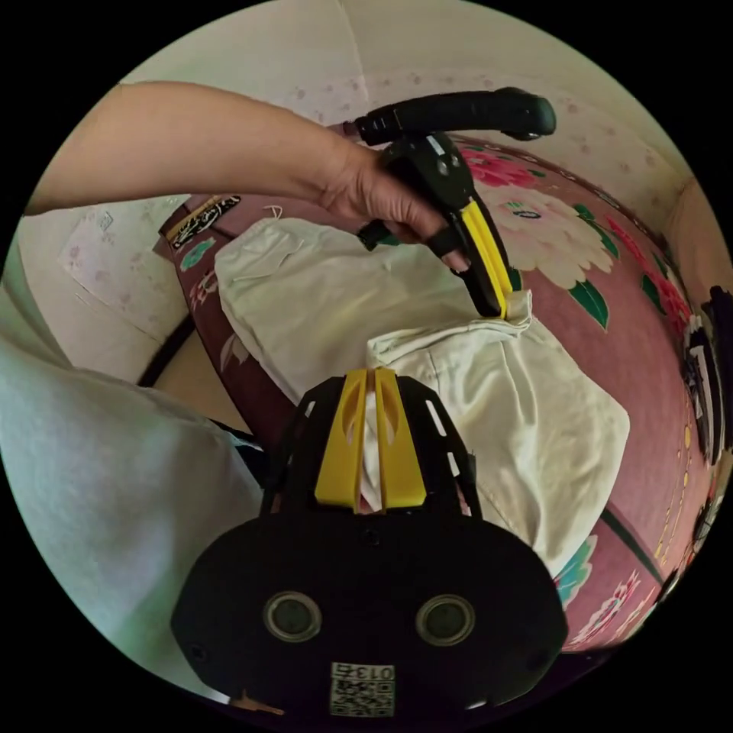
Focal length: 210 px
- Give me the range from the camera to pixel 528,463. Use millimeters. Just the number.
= 209
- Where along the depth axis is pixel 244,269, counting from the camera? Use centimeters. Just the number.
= 40.1
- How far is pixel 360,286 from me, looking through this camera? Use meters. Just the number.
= 0.340
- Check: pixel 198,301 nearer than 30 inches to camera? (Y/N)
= Y
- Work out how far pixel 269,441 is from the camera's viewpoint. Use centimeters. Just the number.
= 30.1
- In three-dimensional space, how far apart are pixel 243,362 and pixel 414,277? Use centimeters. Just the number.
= 33.6
